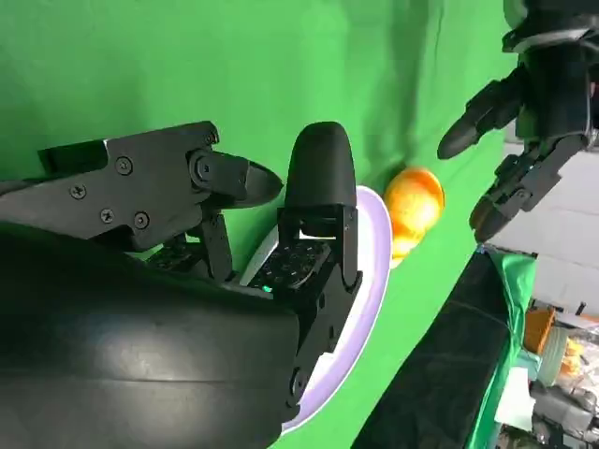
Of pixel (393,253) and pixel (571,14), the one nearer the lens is pixel (571,14).
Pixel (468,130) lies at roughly 293 mm from the camera.
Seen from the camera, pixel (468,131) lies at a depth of 293 mm.
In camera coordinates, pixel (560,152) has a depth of 265 mm.
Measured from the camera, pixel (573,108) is 251 mm away.
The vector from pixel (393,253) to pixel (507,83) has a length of 173 mm.
